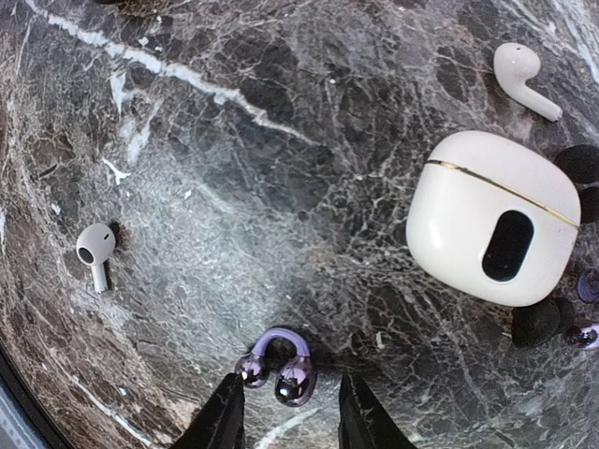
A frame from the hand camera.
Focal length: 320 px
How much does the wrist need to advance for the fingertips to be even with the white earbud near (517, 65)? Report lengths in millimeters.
The axial distance from the jaws to the white earbud near (517, 65) is 27 mm.
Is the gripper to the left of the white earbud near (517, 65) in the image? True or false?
True
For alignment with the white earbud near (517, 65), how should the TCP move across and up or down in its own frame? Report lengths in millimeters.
The in-plane displacement from the gripper axis to the white earbud near (517, 65) amounts to 71 mm to the right and 100 mm up.
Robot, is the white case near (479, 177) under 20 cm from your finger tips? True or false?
True
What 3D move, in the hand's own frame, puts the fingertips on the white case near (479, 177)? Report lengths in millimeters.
Measured from the fingertips in the gripper's frame, the white case near (479, 177) lies 47 mm to the right, 68 mm up and 6 mm forward.
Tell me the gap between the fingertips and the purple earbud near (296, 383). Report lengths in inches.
From the fingertips, the distance to the purple earbud near (296, 383) comes to 0.1 in.
